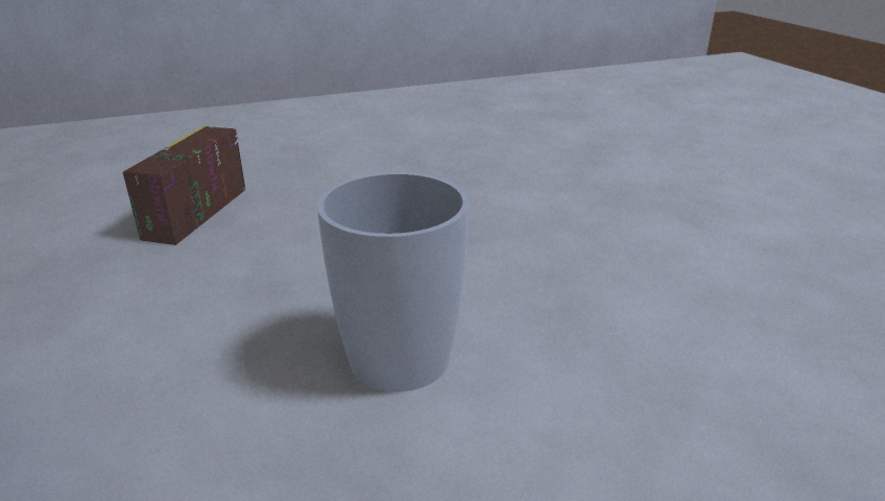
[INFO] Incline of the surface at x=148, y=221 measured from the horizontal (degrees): 90 degrees
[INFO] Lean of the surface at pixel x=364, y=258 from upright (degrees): 1 degree
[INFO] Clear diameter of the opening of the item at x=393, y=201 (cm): 5.6cm
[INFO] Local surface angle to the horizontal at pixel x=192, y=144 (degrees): 0 degrees
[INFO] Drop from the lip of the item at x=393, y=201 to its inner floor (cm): 7.5cm
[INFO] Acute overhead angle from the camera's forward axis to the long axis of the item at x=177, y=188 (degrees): 14 degrees
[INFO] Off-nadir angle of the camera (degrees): 61 degrees
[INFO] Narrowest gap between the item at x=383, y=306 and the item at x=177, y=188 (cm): 14.8cm
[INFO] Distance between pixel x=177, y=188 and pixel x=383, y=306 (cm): 20.2cm
